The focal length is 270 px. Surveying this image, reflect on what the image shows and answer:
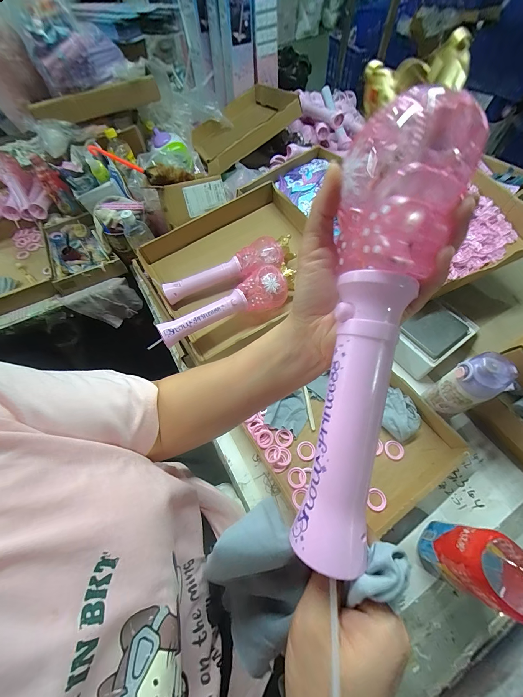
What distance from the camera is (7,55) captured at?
713 mm

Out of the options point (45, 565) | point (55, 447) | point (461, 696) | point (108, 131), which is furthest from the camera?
point (108, 131)

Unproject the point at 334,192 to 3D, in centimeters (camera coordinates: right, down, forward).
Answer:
(4.8, -10.3, 18.0)

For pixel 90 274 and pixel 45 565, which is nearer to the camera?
pixel 45 565

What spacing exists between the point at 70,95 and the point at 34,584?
1.096m

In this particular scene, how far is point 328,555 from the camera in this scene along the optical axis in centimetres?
15.9

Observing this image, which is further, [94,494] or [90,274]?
[90,274]

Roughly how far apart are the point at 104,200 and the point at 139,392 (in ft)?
2.679

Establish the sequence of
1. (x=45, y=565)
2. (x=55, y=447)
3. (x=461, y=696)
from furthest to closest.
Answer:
(x=461, y=696), (x=55, y=447), (x=45, y=565)

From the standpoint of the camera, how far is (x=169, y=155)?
80.0 cm

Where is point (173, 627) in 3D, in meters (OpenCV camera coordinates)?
(-0.059, 0.186, 0.181)

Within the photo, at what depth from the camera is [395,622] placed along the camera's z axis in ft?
0.506

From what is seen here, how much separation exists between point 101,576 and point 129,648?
0.046 metres

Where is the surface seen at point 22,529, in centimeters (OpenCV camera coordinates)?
(-12.5, 9.5, 14.3)

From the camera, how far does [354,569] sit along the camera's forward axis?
0.519ft

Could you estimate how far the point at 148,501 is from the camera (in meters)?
0.206

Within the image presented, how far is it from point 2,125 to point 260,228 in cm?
143.7

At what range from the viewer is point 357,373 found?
16.7 centimetres

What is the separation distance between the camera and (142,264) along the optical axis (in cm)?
71.0

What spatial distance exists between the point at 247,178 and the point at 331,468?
38.75 inches

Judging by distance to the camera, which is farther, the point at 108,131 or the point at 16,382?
the point at 108,131

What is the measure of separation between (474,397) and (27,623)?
58.5 centimetres

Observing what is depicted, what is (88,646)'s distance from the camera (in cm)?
14.0
